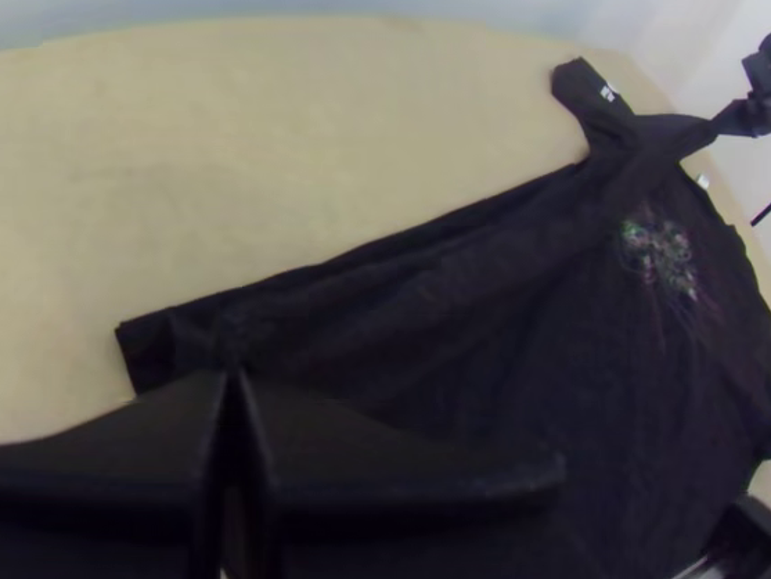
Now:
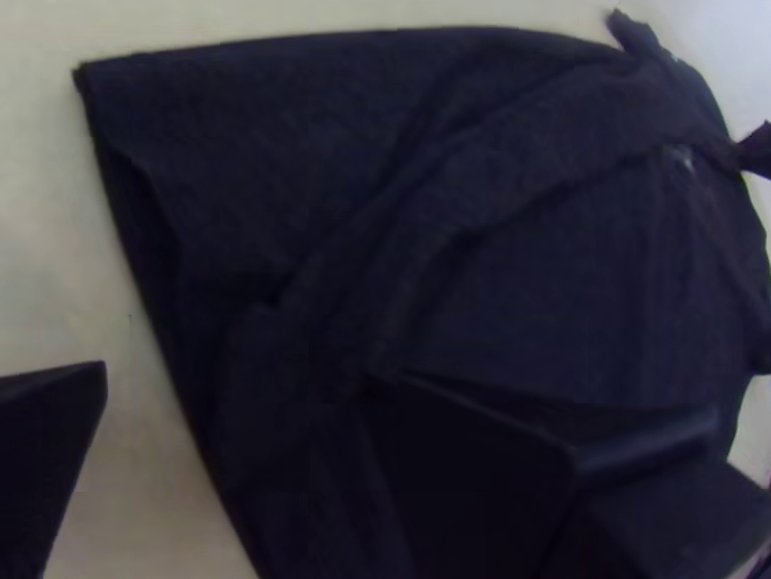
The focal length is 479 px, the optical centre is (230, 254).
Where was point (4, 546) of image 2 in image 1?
on the gripper
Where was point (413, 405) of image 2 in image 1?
on the gripper
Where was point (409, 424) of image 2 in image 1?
on the gripper
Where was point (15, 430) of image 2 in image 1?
on the gripper
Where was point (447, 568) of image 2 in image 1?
on the gripper
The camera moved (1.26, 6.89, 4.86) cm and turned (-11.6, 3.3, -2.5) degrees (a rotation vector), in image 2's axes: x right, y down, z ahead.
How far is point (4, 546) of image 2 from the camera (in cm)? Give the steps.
Match in image 1: it moves with the camera, so can't triangulate
Depth by eye: about 6.3 cm
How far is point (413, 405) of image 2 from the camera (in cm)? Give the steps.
Match in image 1: it moves with the camera, so can't triangulate
Depth by eye: about 8.5 cm
